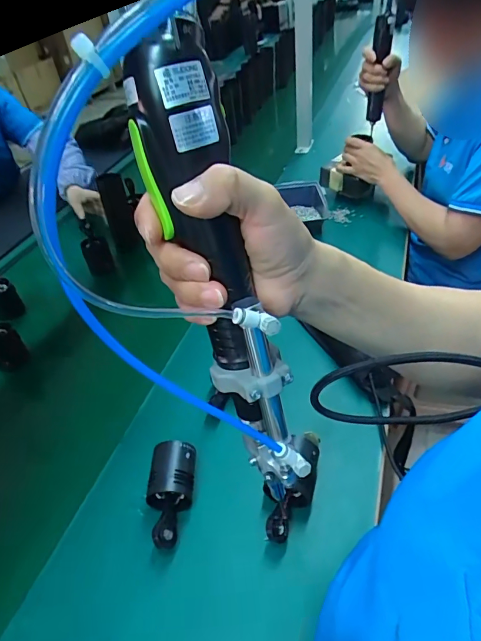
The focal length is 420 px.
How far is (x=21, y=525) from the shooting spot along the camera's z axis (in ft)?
2.229

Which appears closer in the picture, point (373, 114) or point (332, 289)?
point (332, 289)

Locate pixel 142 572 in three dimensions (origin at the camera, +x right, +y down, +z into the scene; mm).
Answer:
(-108, 278, 466)

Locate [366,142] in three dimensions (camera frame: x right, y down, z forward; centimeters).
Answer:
(28.3, -40.1, 94.8)

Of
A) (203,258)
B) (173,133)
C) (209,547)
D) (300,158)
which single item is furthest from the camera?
(300,158)

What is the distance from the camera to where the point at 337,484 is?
1.801 feet

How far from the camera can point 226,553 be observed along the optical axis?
46.9 cm

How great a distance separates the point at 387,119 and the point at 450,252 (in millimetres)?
353

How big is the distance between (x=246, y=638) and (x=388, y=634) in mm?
302

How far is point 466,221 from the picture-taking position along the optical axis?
0.783 meters

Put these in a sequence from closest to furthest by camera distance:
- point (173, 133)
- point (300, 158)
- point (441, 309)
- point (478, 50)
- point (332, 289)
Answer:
point (173, 133), point (332, 289), point (441, 309), point (478, 50), point (300, 158)

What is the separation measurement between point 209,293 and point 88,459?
63.5 centimetres

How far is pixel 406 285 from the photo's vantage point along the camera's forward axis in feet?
0.970

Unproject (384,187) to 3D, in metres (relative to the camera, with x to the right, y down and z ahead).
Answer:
(0.303, -0.280, 0.886)

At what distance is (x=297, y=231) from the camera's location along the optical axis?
0.769 ft

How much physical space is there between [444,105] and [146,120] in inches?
35.89

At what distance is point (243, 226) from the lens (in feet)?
0.737

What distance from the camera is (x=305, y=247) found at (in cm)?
24.1

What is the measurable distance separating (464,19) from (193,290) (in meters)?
0.808

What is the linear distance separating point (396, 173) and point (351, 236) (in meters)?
0.157

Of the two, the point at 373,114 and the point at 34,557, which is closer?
the point at 34,557

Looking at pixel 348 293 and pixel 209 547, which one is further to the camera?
pixel 209 547

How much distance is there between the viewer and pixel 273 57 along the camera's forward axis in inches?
59.45
